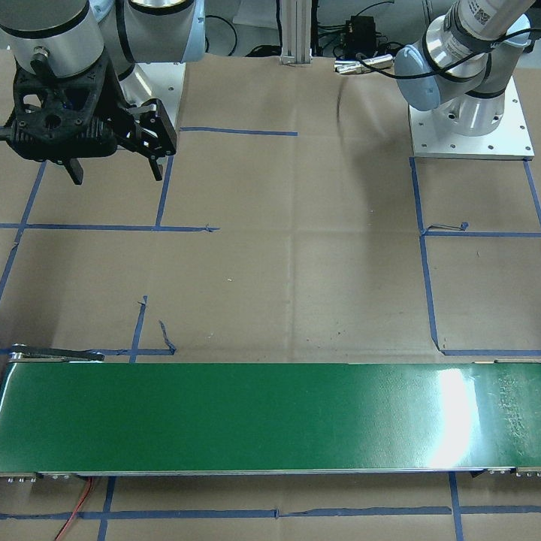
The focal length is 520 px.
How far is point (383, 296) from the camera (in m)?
0.914
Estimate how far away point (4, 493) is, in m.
0.726
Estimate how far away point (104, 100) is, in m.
0.492
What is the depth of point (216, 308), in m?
0.890
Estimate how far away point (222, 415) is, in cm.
73.4
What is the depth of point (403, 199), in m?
1.027
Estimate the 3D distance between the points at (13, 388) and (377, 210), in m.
0.665
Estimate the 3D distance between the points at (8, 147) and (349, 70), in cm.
86.3
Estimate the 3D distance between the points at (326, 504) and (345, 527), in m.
0.040
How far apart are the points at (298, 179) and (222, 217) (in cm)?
16.9
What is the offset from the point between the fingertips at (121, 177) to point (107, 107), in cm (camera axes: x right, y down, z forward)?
3.6, -4.4, -12.4
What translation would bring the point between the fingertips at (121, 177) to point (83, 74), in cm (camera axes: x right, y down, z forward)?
3.2, -6.0, -16.3
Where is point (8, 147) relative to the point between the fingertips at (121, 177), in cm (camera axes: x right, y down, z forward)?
-2.6, 0.7, -17.4
